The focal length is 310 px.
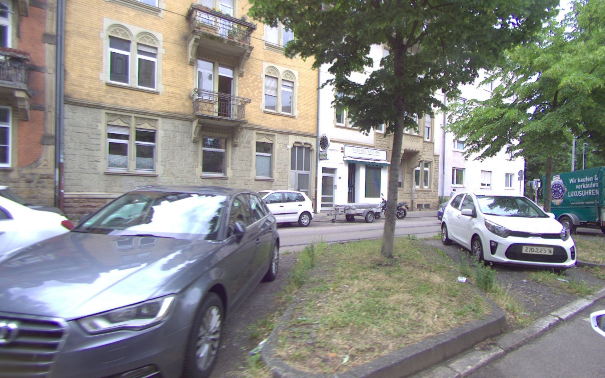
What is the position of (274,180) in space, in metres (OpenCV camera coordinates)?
(-1.62, -0.57, 16.71)

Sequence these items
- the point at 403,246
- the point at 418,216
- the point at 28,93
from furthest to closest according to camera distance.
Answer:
1. the point at 418,216
2. the point at 28,93
3. the point at 403,246

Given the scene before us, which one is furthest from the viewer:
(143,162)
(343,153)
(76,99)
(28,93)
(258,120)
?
(343,153)

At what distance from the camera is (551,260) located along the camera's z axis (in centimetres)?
560

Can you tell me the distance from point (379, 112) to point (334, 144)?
551 inches

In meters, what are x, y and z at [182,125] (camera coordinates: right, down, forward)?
(-5.51, -2.86, 13.98)

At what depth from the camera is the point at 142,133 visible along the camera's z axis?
54.1ft

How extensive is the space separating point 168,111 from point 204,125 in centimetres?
164

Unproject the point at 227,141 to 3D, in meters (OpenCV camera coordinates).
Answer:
(-3.79, -2.33, 15.23)

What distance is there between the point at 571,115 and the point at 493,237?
18.4 ft

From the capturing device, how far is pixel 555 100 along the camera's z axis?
746cm

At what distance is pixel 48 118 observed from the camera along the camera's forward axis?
11266mm

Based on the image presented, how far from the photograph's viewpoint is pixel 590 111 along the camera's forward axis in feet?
24.3

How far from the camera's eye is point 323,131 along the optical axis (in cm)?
1841

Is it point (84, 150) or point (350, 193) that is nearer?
point (84, 150)

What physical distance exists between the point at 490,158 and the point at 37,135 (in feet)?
108

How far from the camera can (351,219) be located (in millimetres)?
15121

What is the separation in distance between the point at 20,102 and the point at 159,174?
4990 mm

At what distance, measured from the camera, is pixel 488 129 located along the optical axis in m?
9.52

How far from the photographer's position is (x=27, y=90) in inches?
429

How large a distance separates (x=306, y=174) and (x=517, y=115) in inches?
446

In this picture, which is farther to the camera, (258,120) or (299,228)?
(258,120)

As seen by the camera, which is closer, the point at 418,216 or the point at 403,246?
the point at 403,246
